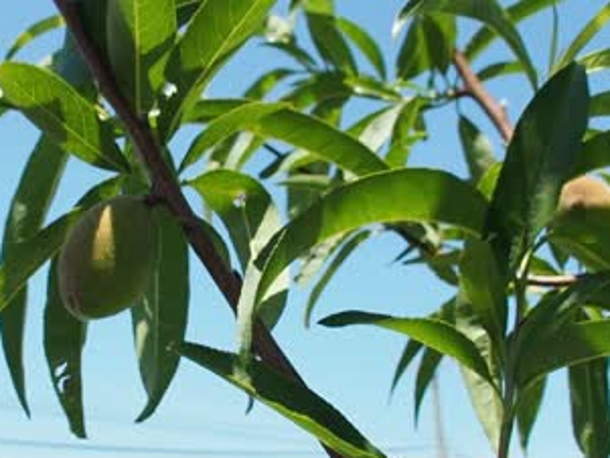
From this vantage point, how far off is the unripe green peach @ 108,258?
607 mm

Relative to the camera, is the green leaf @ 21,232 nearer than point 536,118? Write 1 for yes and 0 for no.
0

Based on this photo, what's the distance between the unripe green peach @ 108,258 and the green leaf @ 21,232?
93 mm

